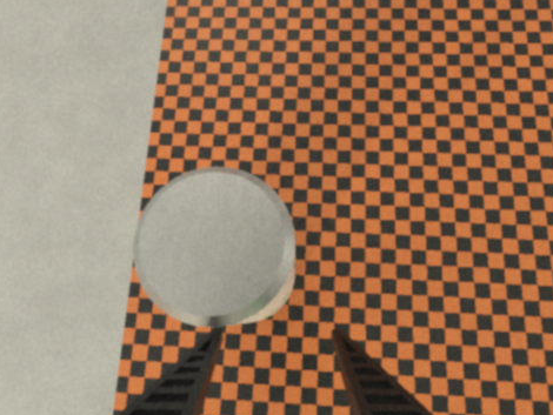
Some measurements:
Is the can at pixel (215, 248) more in the foreground than point (524, 93)?
A. Yes B. No
A.
distance camera point (440, 151)
A. 28.7 centimeters B. 65.3 centimeters C. 43.3 centimeters
A.
how far away is point (127, 275) from the camera in this shot
A. 55.3 centimeters B. 13.4 centimeters C. 27.2 centimeters
C.
Estimate the true distance between point (487, 249) and the can at pixel (215, 248).
A. 44.5 centimeters B. 20.6 centimeters
B.
Checking: how far is point (487, 249) from my camera right now?
A. 41.3 centimeters B. 64.3 centimeters C. 26.5 centimeters
C.
